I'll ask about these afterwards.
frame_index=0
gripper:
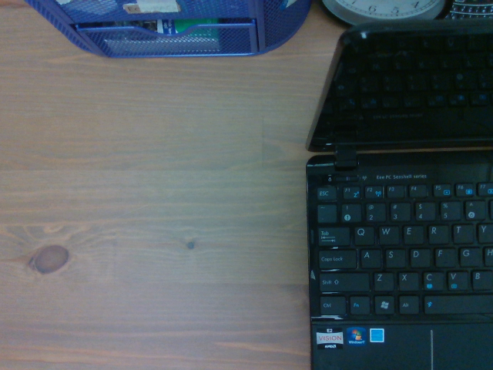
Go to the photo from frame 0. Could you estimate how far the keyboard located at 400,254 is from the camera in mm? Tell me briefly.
I'd say 327 mm.

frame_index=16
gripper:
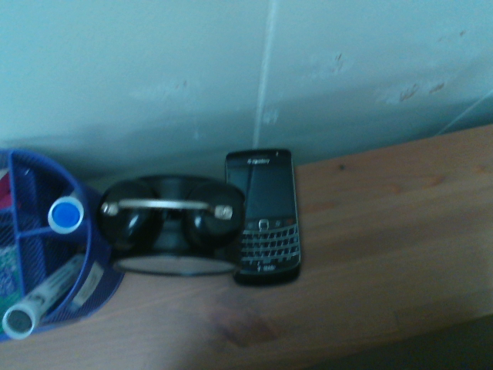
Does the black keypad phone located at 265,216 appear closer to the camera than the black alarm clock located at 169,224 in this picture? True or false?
False.

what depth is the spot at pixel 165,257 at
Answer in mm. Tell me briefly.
Maybe 303 mm.

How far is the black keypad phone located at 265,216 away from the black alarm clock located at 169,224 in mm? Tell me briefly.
Around 111 mm.

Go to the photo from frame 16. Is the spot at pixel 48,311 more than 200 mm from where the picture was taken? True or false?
True.

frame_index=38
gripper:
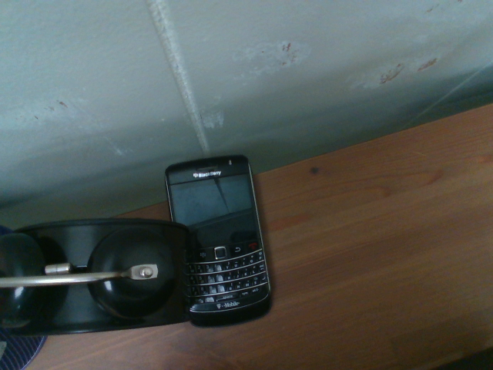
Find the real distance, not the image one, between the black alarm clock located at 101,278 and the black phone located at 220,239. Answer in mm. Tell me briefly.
roughly 125 mm

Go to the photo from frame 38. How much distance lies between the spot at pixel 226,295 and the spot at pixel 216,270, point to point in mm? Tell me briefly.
I'd say 18 mm.

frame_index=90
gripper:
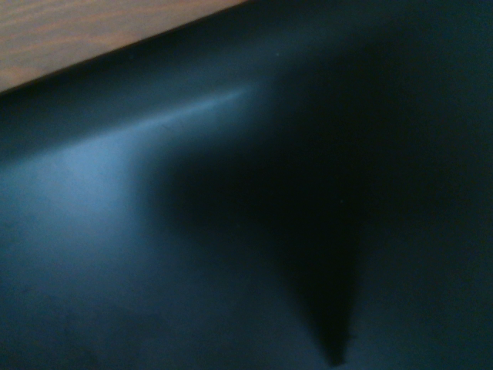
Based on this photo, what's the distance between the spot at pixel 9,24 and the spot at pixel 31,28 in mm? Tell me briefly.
Around 8 mm.

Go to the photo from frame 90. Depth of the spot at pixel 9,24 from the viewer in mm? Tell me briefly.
Roughly 171 mm.

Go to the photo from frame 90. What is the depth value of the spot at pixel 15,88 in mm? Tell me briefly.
172 mm.

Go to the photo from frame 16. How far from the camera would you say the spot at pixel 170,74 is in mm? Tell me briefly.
Around 274 mm.

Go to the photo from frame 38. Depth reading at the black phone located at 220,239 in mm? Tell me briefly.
I'd estimate 314 mm.

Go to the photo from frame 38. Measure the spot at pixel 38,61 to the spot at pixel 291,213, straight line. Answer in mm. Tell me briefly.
212 mm or so.

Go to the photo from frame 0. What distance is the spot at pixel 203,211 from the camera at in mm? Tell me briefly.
It's 376 mm away.

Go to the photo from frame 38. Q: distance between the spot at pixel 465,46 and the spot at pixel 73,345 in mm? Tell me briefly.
320 mm

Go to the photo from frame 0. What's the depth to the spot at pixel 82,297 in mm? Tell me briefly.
375 mm.

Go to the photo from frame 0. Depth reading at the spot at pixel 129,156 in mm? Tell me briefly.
Approximately 382 mm.

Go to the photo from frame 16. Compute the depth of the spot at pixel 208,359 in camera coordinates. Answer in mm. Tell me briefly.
384 mm, roughly.

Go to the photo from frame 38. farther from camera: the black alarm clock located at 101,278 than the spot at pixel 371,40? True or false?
False.

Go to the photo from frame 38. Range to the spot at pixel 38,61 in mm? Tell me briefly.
Its depth is about 158 mm.

